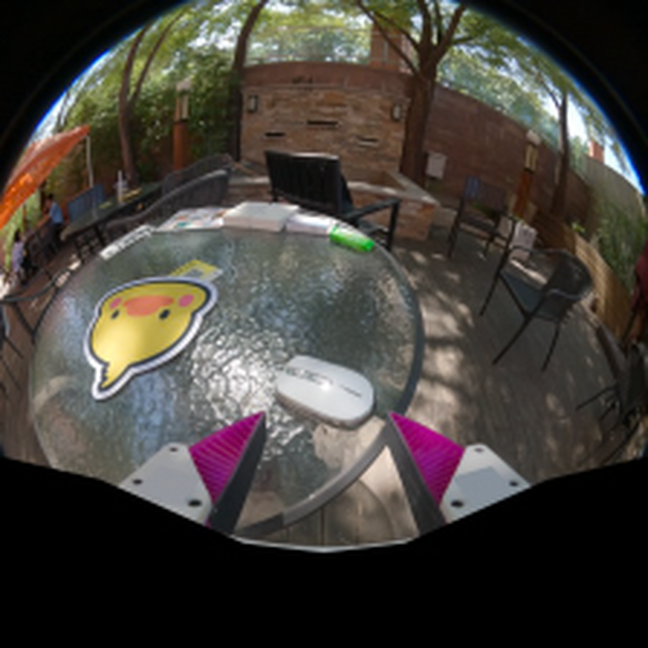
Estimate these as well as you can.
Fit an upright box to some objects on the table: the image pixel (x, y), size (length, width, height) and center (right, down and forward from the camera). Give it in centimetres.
- white computer mouse: [337, 394], [9.2, 5.5, 2.0], [0.1, 6.6, 24.0] cm

